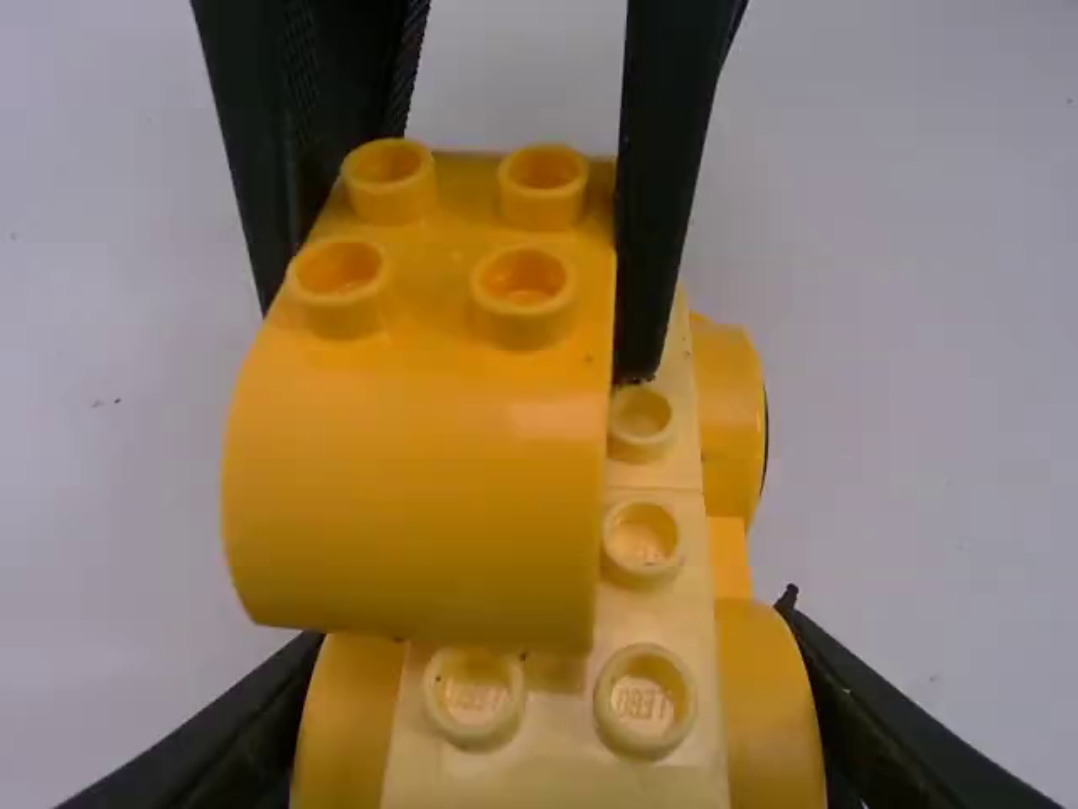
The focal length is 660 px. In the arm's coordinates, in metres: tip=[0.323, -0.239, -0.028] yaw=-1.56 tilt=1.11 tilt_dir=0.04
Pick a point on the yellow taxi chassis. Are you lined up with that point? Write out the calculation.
Yellow taxi chassis: at (556, 766)
Going straight down, the gripper lands at: (556, 649)
Error right in the image ≈ 0.002 m
Error up in the image ≈ -0.020 m
Image right, in the arm's axes = (cos(yaw), sin(yaw)) = (cos(-1.56), sin(-1.56)) = (0.011, -1.000)
Image up, in the arm's axes = (-sin(yaw), cos(yaw)) = (1.000, 0.011)
Move = error right × image right + error up × image up = 0.002 × (0.011, -1.000) + (-0.020) × (1.000, 0.011) = (-0.020, -0.002) m
New position = tip + move = (0.323, -0.239) + (-0.020, -0.002) = (0.303, -0.241) m
Length of the move = √((-0.020)² + (-0.002)²) = 0.02010 m
Lined up (within 0.02 m)? 0.02010 ≥ 0.02, so no
